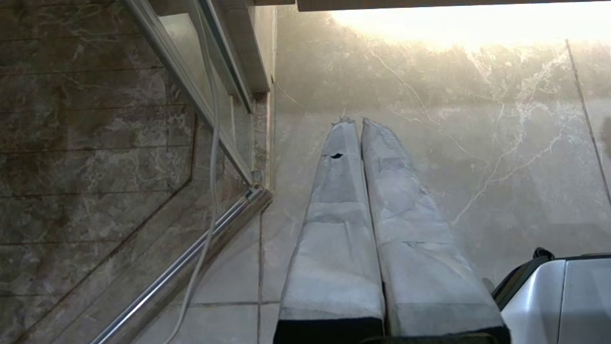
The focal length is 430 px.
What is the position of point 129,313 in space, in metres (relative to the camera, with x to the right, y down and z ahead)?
(-0.239, 0.191, 0.581)

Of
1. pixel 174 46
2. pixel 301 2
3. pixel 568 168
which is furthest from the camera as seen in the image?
pixel 568 168

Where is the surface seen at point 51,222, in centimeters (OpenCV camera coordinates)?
(-37.6, 7.5, 63.2)

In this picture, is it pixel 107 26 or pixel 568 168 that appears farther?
pixel 107 26

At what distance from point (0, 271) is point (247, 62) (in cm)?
46.1

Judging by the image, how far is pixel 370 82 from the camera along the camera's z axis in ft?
2.375

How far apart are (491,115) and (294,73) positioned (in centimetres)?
34.4

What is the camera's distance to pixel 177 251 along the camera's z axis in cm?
60.9

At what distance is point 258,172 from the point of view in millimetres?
642

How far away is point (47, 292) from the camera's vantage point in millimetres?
602

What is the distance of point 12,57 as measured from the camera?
732 mm

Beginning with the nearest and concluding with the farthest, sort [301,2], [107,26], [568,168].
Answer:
1. [301,2]
2. [568,168]
3. [107,26]

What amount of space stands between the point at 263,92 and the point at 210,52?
0.217 m

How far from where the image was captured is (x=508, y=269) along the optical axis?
61.1cm

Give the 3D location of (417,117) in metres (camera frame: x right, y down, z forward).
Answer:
(0.188, -0.092, 0.697)

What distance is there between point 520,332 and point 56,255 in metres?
0.608

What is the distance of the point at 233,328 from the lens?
59.5cm

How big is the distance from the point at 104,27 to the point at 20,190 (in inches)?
12.22

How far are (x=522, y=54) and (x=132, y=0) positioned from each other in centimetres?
68.6

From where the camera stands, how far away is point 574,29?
0.728 metres

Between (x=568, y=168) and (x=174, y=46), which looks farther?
(x=568, y=168)

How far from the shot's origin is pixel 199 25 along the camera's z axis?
0.424 meters
